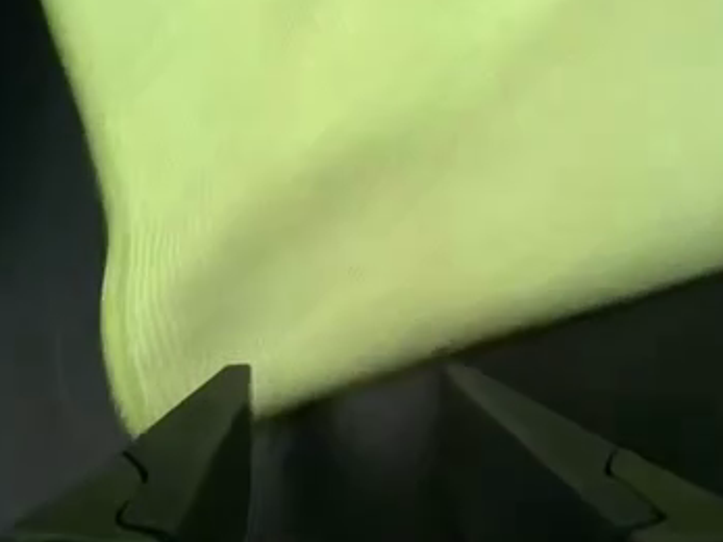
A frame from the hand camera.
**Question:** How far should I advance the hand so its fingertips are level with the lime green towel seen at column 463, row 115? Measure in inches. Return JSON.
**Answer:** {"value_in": 1.3}

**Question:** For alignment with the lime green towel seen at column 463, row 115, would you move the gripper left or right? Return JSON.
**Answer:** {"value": "right"}

